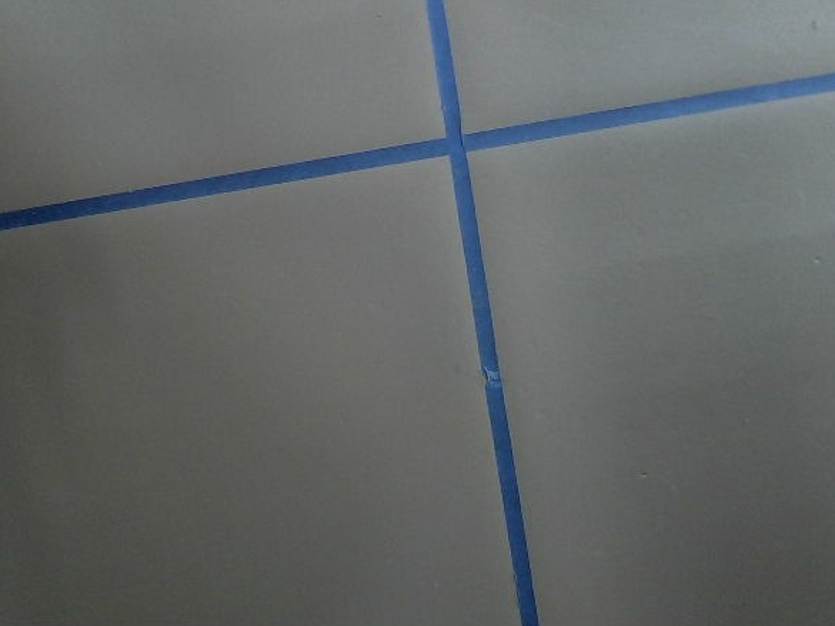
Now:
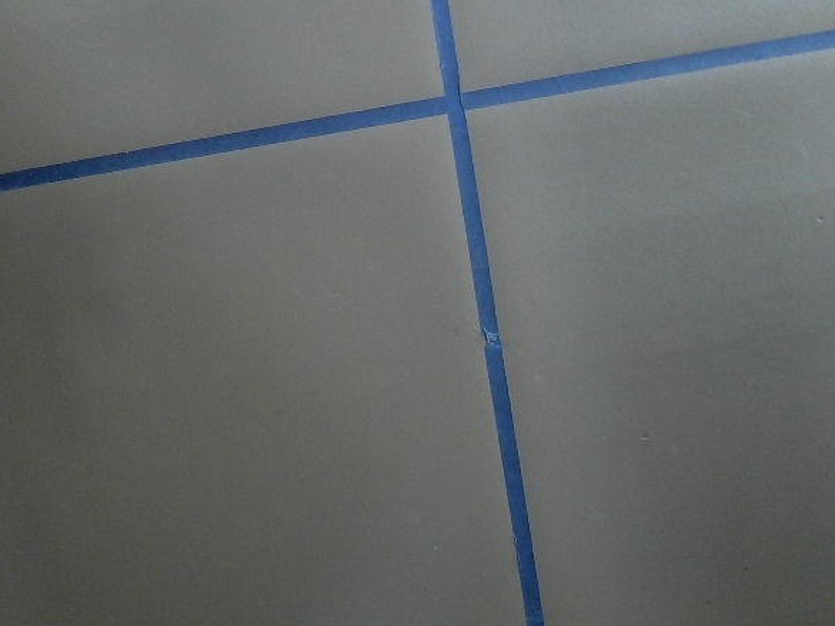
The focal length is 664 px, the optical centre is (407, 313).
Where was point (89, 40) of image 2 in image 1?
[92, 80]
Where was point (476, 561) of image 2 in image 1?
[476, 597]
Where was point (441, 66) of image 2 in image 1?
[443, 108]
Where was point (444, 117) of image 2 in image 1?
[445, 158]
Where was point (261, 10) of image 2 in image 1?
[264, 51]
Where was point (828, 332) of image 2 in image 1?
[825, 372]
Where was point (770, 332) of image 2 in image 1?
[767, 372]
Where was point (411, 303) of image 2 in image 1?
[413, 341]
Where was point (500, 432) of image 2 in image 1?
[500, 470]
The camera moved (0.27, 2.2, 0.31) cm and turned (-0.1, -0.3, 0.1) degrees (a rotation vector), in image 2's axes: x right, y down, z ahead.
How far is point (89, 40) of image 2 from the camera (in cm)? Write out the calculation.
In image 1: (92, 80)
Lens distortion: small
With the camera's turn undone = (92, 80) rotated by (0.1, 0.3, -0.1) degrees = (96, 80)
Parallax in y = 80 - 40 = 40 px
Pixels from centre = 80 - 313 = -233 px
Depth = (focal length * move down - pixels from centre * move ahead) / parallax = (664 * 2.2 - (-233) * 0.31) / 40 = (1460.8 - (-72.23)) / 40 = 1533.03 / 40 = 38.3 cm
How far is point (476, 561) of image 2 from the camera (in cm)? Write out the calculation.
In image 1: (476, 597)
Lens distortion: small
With the camera's turn undone = (476, 597) rotated by (0.1, 0.3, -0.1) degrees = (480, 596)
Parallax in y = 596 - 561 = 35 px
Pixels from centre = 596 - 313 = 283 px
Depth = (focal length * move down - pixels from centre * move ahead) / parallax = (664 * 2.2 - 283 * 0.31) / 35 = (1460.8 - 87.73) / 35 = 1373.07 / 35 = 39.2 cm
